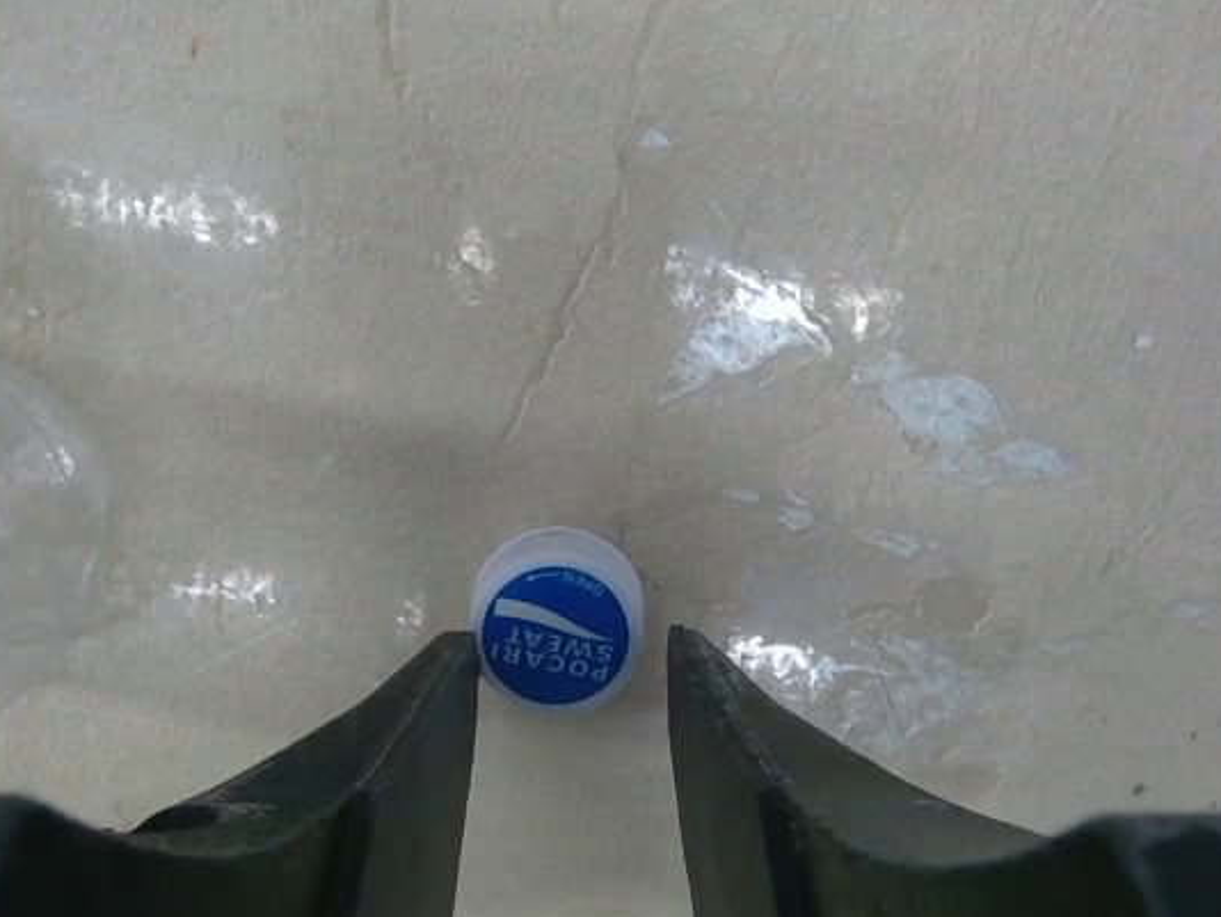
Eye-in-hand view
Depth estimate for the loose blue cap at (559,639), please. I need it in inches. 5.7 in.
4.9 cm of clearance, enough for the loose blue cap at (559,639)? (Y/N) Y.
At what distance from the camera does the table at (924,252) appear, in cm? 14.8 cm.
